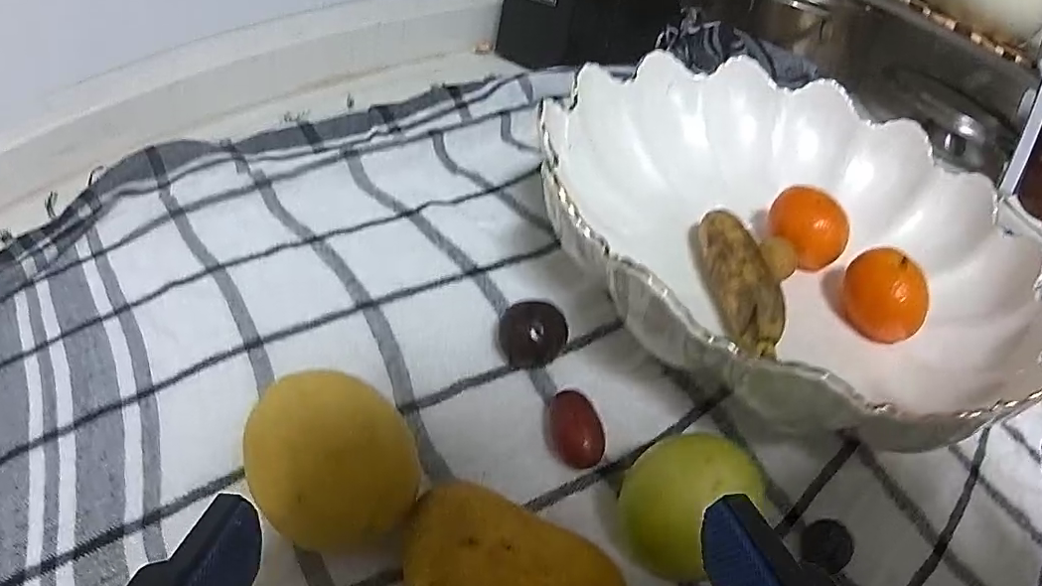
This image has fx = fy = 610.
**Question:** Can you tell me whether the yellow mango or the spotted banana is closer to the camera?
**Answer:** yellow mango

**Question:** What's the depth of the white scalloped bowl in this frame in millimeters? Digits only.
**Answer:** 337

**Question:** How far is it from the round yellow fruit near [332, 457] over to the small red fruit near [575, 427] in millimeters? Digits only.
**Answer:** 89

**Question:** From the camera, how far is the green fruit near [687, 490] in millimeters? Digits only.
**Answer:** 168

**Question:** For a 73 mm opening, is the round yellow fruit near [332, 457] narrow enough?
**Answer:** Yes

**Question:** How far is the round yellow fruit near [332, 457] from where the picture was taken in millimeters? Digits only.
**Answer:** 167

